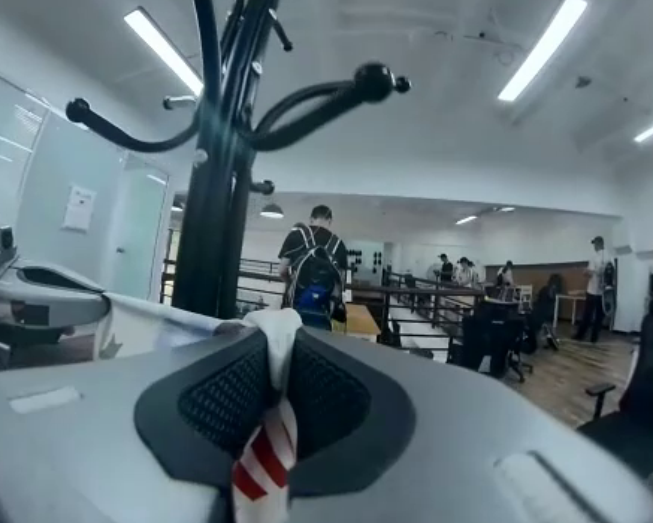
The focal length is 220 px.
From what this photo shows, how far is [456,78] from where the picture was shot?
2019mm

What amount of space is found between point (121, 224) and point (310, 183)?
253.0 centimetres

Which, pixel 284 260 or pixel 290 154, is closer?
pixel 284 260

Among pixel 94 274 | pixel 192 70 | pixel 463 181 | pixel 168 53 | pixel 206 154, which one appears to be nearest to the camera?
pixel 206 154

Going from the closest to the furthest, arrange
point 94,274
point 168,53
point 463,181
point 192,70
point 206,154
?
point 206,154
point 168,53
point 192,70
point 94,274
point 463,181

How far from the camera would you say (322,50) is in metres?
1.847

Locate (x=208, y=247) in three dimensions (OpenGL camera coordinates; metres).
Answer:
(-0.087, 0.008, -0.152)

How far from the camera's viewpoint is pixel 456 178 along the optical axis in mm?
2645

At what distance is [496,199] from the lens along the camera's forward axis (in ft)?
8.477

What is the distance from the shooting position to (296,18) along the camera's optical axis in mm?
1444

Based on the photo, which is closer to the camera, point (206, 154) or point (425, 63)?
point (206, 154)

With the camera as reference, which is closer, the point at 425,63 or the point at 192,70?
the point at 192,70

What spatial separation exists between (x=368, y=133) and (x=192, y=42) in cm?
252.5

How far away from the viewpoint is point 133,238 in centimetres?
237.4

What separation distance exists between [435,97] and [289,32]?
2.029 metres

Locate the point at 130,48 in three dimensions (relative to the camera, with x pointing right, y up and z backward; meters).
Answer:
(-2.093, 2.263, -1.167)

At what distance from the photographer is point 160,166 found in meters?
2.455

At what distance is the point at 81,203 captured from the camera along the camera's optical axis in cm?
146.0

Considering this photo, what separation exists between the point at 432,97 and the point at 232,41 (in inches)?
130.55

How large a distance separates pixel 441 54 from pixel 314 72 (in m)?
1.520

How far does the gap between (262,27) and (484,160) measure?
3.527 metres

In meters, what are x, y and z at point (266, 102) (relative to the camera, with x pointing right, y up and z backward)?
(-0.814, 2.293, -2.653)

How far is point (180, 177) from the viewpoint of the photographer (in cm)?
285.8
